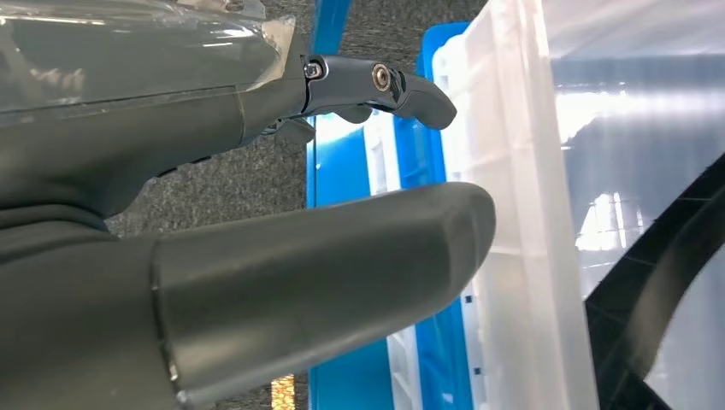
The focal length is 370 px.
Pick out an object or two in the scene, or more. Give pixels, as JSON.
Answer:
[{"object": "clear plastic bin", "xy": [530, 214]}]

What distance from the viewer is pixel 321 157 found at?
19.67 inches
